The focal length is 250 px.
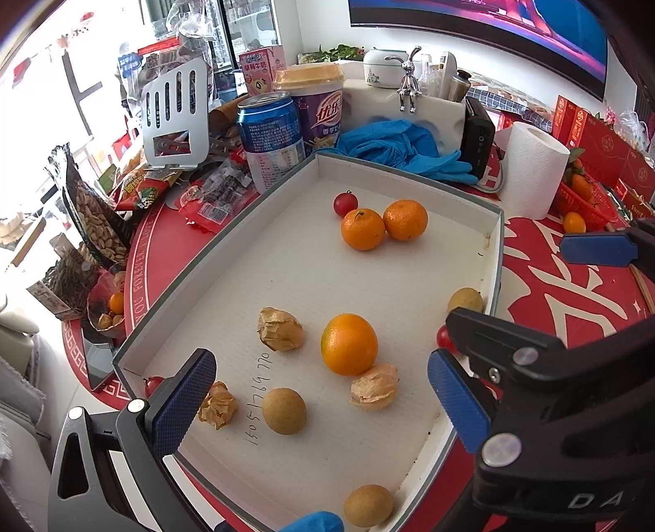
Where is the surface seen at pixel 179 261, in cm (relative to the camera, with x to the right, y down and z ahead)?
(-15.3, -0.6, 23.1)

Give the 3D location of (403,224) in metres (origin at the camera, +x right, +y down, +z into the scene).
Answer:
(0.061, -0.033, 0.194)

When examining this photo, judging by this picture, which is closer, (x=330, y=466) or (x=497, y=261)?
(x=330, y=466)

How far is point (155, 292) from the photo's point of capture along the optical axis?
20.8 cm

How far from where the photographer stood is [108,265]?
289mm

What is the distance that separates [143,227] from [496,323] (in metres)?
0.383

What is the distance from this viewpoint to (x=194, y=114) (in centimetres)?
21.3

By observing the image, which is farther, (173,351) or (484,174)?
(484,174)

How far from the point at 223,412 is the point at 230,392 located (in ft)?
0.092

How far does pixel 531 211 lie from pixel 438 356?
0.263 metres

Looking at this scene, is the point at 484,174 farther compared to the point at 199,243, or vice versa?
the point at 484,174

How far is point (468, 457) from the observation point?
0.347 ft

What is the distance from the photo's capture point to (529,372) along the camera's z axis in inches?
1.60

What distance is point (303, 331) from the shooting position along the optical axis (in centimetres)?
17.1

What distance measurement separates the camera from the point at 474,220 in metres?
0.216

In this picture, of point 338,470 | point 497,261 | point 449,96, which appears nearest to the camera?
point 338,470

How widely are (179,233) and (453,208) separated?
0.983 feet

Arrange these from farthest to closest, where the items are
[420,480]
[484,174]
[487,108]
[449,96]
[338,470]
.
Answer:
1. [487,108]
2. [484,174]
3. [449,96]
4. [338,470]
5. [420,480]

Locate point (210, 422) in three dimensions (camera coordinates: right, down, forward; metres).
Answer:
(-0.066, 0.089, 0.113)

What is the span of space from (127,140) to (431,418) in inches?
113.68

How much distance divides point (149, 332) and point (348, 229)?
17.6 centimetres

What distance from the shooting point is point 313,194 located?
0.267 meters

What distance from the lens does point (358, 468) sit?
0.111 metres
